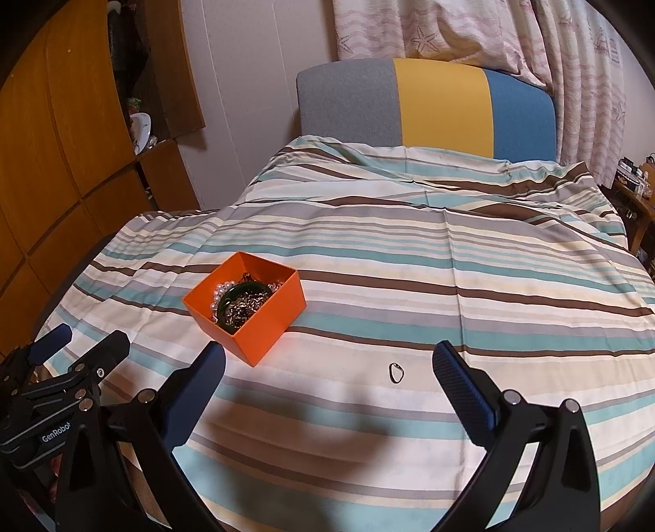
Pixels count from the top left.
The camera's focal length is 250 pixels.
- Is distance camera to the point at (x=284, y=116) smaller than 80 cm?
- no
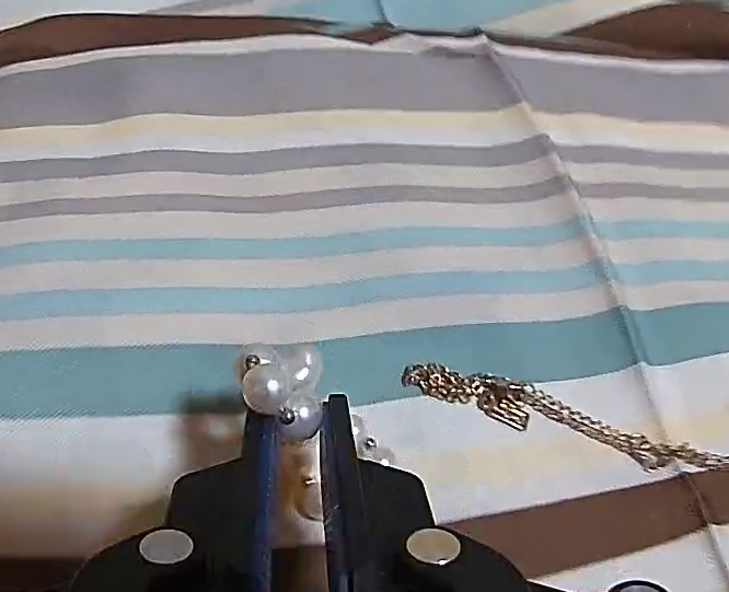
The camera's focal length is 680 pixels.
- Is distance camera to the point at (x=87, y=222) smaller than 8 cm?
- no
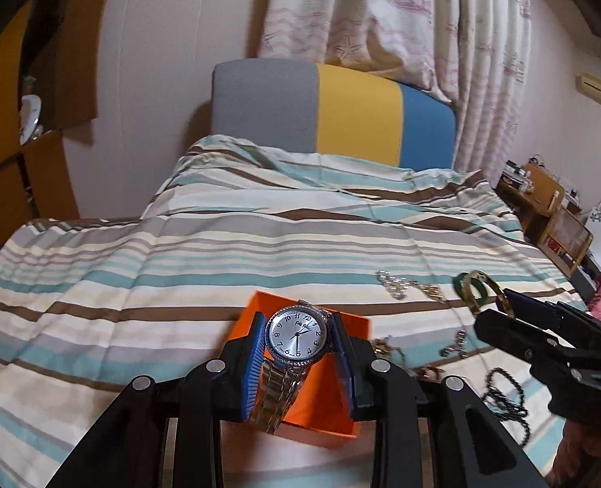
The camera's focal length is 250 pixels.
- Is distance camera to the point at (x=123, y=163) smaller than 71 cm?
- no
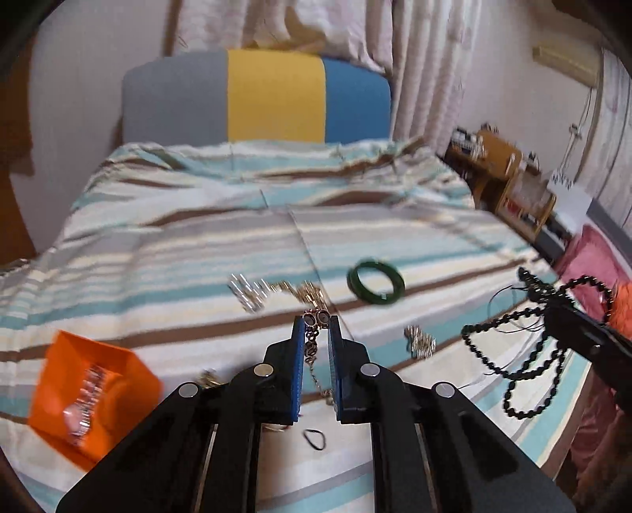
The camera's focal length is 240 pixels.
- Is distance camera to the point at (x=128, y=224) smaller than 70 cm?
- yes
